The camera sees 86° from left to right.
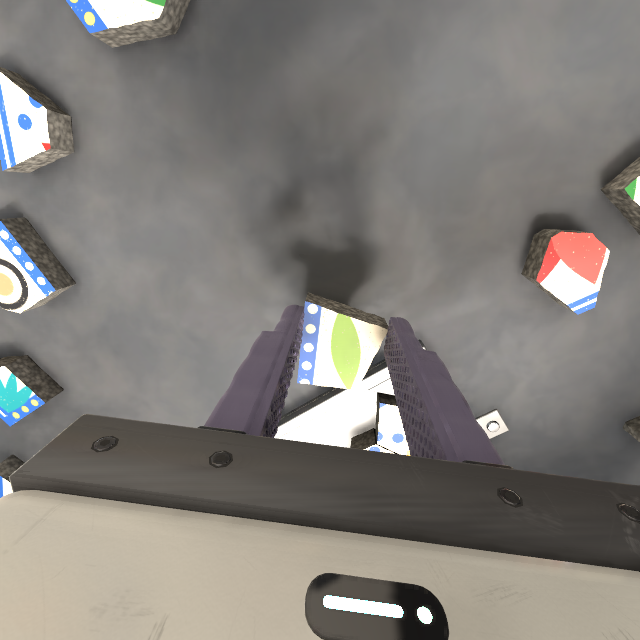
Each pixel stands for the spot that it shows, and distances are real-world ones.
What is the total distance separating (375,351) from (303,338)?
44 millimetres

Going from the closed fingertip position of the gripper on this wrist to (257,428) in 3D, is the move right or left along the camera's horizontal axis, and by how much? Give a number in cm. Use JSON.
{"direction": "left", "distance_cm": 3.3}

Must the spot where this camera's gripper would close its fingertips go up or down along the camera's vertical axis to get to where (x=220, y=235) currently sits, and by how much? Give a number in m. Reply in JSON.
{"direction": "up", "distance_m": 0.068}

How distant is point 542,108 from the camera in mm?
212

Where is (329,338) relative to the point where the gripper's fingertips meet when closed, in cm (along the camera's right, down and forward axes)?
(-0.9, 0.5, -0.1)

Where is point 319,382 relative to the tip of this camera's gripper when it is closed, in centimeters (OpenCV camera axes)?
(-1.5, 3.4, 0.9)

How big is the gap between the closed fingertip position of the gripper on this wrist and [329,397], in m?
0.09

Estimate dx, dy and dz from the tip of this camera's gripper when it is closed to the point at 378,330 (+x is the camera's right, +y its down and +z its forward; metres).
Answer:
(0.020, 0.000, -0.005)

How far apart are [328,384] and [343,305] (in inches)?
2.01

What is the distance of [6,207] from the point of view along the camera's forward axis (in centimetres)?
25.6

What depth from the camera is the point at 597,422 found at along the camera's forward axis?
283 mm

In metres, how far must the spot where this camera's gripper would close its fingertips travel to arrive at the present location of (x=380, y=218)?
0.09

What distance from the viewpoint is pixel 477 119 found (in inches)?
8.50

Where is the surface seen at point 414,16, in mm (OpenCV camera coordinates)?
(56, -178, 201)

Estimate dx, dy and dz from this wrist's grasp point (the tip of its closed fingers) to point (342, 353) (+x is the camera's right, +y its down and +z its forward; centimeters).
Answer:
(-0.1, 1.5, 0.1)

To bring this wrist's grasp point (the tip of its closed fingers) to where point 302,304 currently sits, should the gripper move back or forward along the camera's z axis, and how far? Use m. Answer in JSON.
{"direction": "forward", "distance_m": 0.058}

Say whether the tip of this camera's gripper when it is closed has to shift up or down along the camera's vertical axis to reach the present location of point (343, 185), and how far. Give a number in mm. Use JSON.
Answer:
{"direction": "up", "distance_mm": 98}

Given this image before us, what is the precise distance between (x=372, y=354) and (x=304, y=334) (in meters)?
0.04

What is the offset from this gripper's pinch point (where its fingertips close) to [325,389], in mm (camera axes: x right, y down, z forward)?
(-10, 53, 82)

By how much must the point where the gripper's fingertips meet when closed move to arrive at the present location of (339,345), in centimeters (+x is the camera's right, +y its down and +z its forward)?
(-0.3, 1.0, 0.0)
